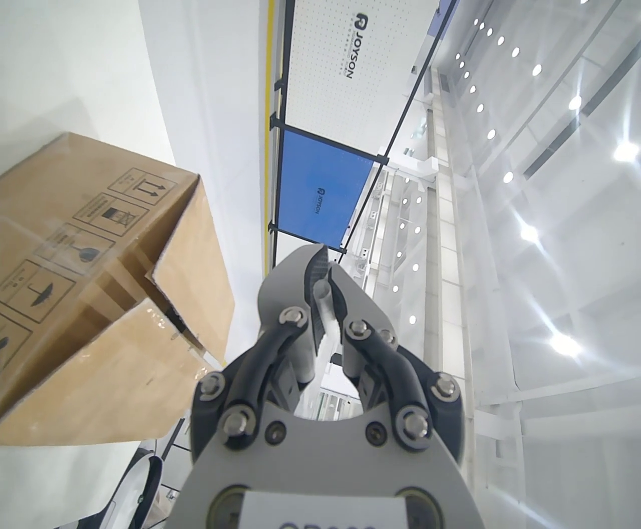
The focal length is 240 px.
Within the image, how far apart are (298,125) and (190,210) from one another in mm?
2339

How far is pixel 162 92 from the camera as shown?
1.016 meters

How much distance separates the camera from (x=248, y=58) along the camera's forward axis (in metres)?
1.542

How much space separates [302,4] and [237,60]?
65.7cm

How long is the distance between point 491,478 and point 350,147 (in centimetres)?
552.7

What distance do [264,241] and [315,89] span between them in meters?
1.908

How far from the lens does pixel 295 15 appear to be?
1.595m

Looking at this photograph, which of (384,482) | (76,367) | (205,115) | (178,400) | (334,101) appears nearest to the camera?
(384,482)

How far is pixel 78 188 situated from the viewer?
196 millimetres

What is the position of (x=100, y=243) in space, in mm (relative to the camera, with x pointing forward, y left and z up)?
(173, 172, 16)

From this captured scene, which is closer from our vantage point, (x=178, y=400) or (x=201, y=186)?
(x=201, y=186)

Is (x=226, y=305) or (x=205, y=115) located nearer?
(x=226, y=305)

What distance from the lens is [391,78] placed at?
5.698 feet

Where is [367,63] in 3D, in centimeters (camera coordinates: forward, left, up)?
(170.6, -29.4, 148.8)

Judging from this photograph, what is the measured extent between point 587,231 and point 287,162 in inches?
172.56

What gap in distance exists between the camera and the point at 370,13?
148.3 centimetres

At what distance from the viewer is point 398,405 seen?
66mm

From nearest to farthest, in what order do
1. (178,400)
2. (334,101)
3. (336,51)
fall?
(178,400), (336,51), (334,101)

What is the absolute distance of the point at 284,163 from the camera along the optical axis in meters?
2.527

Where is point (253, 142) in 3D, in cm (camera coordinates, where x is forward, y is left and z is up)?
(202.1, 63.3, 105.2)

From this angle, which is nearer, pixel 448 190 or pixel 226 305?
pixel 226 305

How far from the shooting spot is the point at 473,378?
15.102 feet

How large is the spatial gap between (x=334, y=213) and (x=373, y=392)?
282.2 cm
